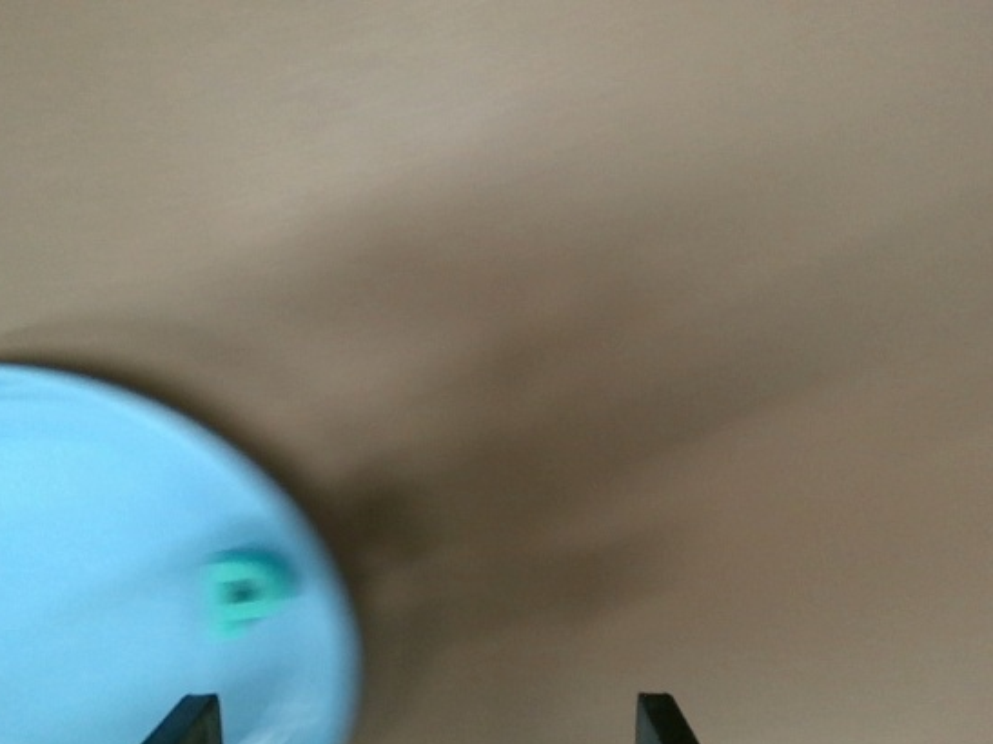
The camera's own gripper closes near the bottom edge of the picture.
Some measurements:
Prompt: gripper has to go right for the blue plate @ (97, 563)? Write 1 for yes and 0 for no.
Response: 0

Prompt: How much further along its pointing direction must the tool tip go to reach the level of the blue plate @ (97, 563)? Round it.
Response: Around 7 centimeters forward.

